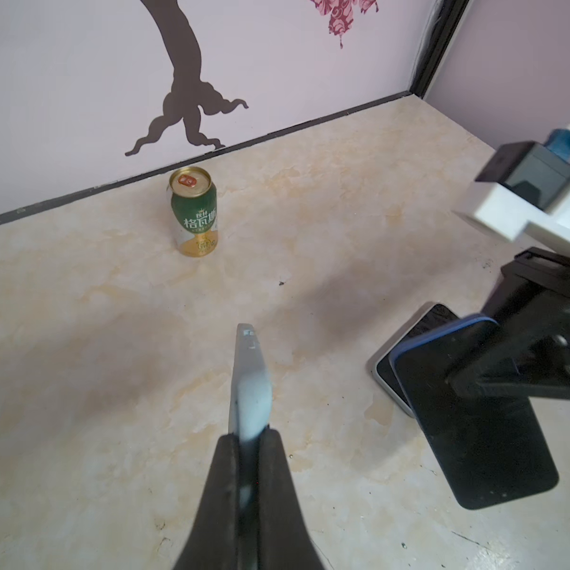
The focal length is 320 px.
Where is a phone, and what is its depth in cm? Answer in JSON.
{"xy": [483, 434], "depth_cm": 22.9}
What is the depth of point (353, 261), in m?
0.491
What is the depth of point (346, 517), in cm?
31.6
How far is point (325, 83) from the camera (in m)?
0.694
